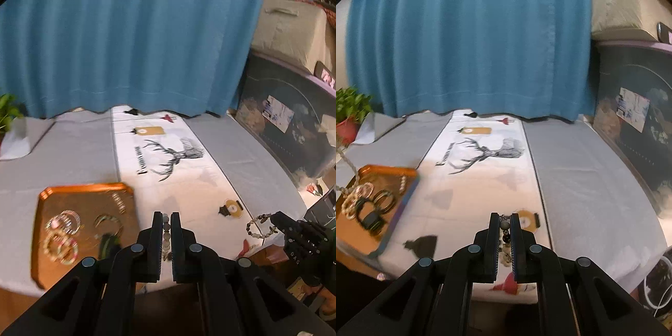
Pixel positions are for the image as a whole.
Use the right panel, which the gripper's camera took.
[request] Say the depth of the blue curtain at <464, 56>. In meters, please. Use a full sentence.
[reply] In camera coordinates, the blue curtain at <464, 56> has a depth of 0.556 m.
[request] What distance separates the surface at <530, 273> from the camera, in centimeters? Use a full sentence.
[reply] Looking through the camera, the surface at <530, 273> is about 6.4 cm away.
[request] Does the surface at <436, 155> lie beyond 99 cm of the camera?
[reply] No
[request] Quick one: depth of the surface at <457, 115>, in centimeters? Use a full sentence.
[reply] Seen from the camera, the surface at <457, 115> lies at a depth of 70.1 cm.
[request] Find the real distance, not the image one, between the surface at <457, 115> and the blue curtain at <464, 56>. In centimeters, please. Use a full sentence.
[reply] In the real scene, the surface at <457, 115> and the blue curtain at <464, 56> are separated by 28.2 cm, point to point.
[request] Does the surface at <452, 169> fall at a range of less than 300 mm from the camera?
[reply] No
